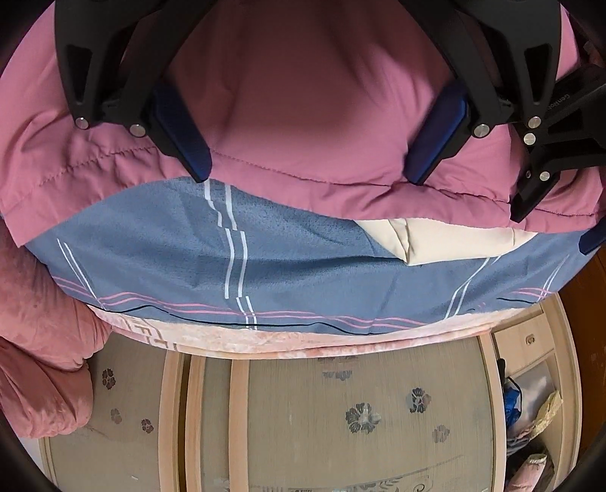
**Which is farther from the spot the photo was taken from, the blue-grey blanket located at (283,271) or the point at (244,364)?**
point at (244,364)

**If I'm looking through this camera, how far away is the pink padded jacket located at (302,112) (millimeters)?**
99

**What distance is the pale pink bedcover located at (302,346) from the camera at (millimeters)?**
488

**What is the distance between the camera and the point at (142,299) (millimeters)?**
307

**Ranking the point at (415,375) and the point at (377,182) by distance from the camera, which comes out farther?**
point at (415,375)

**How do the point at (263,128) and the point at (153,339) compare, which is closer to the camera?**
point at (263,128)

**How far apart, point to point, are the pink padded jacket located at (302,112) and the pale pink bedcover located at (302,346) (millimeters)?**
486

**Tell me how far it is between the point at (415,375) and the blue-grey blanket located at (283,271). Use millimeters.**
582

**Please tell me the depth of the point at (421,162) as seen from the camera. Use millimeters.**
100

